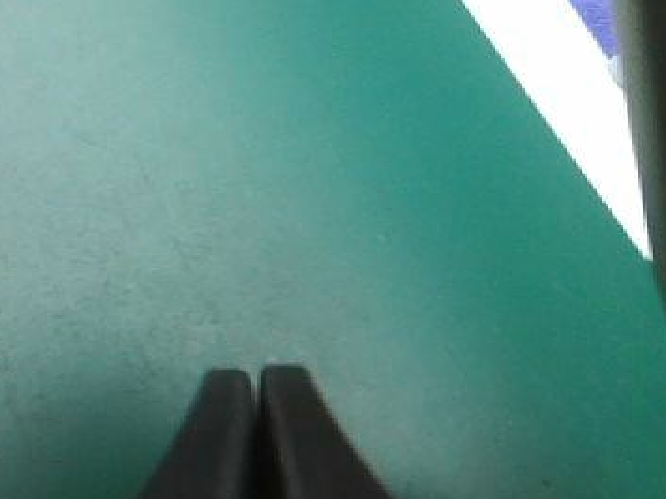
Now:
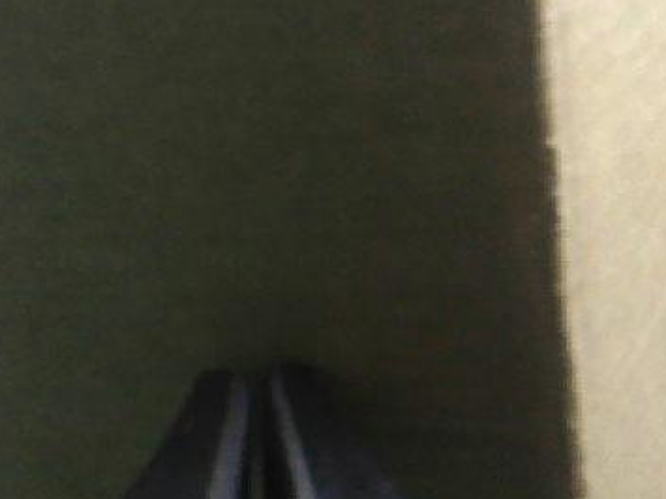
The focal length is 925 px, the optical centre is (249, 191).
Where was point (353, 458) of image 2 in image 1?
on the gripper
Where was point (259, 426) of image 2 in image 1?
on the gripper
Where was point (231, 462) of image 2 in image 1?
on the gripper
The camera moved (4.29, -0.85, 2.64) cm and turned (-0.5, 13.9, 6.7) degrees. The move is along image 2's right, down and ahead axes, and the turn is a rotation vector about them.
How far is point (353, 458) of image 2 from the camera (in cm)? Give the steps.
Match in image 1: it moves with the camera, so can't triangulate
Depth ~ 9.2 cm
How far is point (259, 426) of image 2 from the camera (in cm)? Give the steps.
Match in image 1: it moves with the camera, so can't triangulate
Depth ~ 11.6 cm
